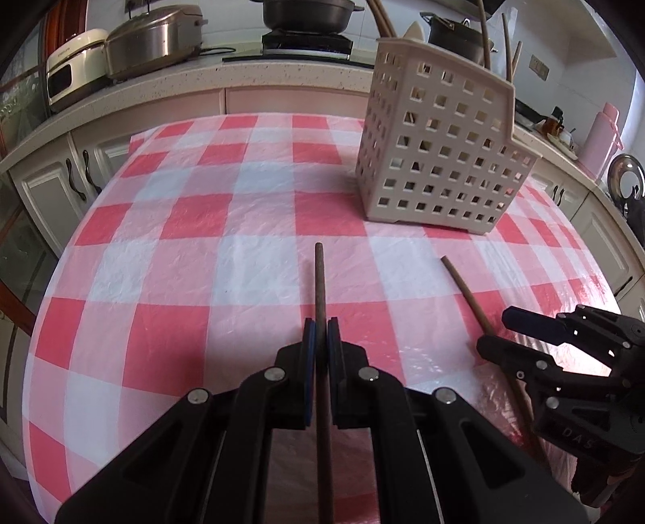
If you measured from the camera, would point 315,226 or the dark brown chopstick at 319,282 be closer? The dark brown chopstick at 319,282
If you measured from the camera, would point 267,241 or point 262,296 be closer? Point 262,296
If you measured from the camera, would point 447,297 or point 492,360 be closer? Point 492,360
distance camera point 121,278 14.2 cm
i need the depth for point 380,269 17.6 cm
